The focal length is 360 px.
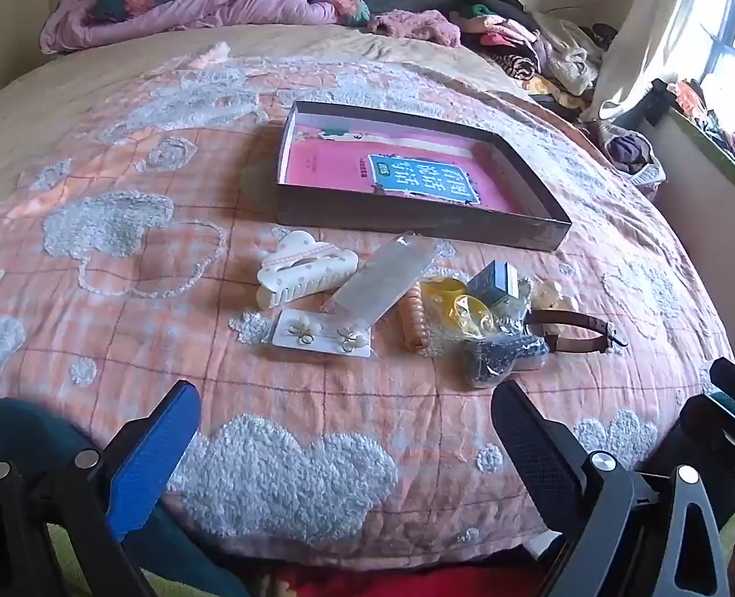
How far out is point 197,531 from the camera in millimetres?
182

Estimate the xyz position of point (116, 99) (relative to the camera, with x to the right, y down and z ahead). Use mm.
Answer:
(-450, -361, 452)

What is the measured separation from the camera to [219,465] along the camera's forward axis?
0.183m

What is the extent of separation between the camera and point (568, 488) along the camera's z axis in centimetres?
6.4

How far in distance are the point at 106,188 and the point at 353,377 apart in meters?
0.318

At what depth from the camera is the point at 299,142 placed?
1.328ft

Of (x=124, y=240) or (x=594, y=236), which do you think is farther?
(x=594, y=236)

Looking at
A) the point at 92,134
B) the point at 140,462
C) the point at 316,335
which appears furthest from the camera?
the point at 92,134

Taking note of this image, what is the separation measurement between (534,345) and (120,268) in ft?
1.096

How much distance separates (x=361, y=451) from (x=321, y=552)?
8.8 centimetres

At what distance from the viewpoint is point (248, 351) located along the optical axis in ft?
0.738

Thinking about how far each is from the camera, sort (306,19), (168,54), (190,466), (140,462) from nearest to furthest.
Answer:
(140,462), (190,466), (168,54), (306,19)

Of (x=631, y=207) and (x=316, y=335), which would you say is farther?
(x=631, y=207)

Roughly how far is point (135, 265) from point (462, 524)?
31.8cm

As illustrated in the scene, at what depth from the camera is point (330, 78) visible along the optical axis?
0.618 meters

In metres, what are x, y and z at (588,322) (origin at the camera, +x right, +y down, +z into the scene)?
(0.181, 0.021, 0.252)

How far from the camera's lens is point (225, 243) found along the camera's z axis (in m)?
0.272

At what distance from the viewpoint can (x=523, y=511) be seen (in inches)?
8.71

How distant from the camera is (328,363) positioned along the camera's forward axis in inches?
9.10

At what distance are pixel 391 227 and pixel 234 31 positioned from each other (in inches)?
47.99

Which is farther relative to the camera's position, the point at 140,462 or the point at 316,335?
the point at 316,335

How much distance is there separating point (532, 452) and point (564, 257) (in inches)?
13.17

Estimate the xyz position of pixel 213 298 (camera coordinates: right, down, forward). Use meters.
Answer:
(-0.111, 0.001, 0.242)
